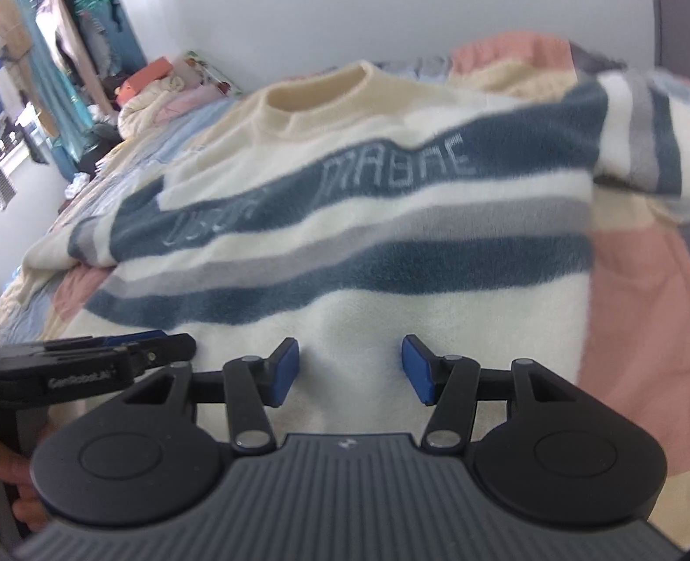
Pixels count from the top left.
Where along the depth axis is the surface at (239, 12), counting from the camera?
Approximately 51.2 inches
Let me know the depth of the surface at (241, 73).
Approximately 64.7 inches
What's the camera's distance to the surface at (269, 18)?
Approximately 51.6 inches
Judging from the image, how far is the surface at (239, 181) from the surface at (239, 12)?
Approximately 67.3 inches
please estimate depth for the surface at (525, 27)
Approximately 38.5 inches
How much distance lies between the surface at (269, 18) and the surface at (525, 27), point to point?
Approximately 51.9 inches
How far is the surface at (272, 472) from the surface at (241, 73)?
Approximately 84.6 inches
